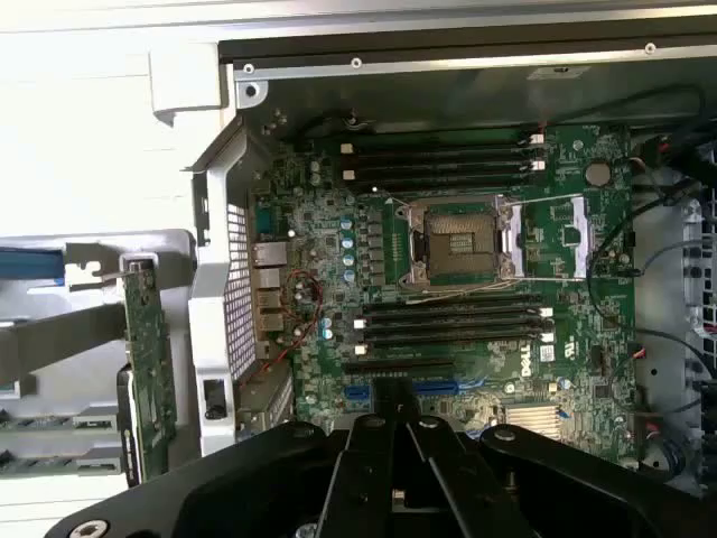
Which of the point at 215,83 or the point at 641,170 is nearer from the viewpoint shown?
the point at 215,83

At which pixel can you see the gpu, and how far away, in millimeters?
(148, 349), 318 millimeters

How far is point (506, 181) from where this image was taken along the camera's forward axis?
1.151 ft

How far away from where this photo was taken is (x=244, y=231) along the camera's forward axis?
31.2 centimetres

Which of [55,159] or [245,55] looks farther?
[55,159]

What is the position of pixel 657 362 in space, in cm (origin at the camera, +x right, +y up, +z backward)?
(25.8, -7.6, -37.6)

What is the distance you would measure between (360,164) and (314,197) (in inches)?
1.78

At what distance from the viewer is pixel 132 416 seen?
30.1 cm

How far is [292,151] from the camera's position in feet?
1.16

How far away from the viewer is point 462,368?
0.36m

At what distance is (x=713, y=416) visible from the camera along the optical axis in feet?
1.03

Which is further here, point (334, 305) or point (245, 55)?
point (334, 305)

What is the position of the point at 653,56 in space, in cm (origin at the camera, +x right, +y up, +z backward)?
(13.9, 10.2, -20.4)

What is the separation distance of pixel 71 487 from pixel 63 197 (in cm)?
25.5

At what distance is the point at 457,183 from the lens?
0.35 metres

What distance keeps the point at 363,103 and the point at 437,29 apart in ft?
0.30

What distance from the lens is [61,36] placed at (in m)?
0.37

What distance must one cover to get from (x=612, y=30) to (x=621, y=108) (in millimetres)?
133
